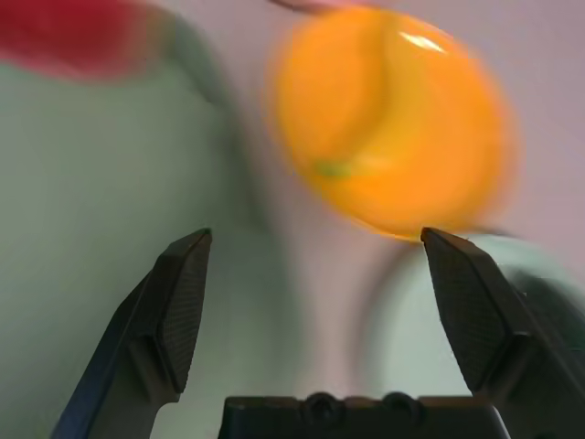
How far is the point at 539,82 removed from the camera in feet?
1.027

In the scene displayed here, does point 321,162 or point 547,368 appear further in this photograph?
point 321,162

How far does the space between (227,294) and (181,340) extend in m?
0.126

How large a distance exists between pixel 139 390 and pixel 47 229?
16.6cm

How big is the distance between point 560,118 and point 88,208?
0.374 m

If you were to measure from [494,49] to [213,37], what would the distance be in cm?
24.3

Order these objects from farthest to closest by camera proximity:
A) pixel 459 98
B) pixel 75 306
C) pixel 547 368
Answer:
pixel 459 98 > pixel 75 306 > pixel 547 368

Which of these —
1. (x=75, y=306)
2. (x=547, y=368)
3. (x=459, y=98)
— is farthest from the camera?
(x=459, y=98)

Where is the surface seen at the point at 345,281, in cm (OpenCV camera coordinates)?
(3.9, 4.1, 24.0)

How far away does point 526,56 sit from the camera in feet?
1.049

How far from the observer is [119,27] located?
246 mm

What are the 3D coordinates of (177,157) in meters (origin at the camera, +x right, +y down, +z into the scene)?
(-0.071, -0.040, 0.233)

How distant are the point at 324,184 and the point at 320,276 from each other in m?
0.063

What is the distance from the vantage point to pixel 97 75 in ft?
0.763

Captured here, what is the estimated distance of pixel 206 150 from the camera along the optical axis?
0.786 feet

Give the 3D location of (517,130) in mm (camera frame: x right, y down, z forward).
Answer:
(189, -73, 293)

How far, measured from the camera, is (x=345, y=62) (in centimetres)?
27.7

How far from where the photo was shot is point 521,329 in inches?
2.99

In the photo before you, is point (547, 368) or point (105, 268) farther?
point (105, 268)

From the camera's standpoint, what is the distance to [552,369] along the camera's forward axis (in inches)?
2.77

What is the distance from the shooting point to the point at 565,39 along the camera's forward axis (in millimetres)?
336

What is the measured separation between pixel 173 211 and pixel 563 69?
1.188ft

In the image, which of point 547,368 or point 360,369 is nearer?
point 547,368
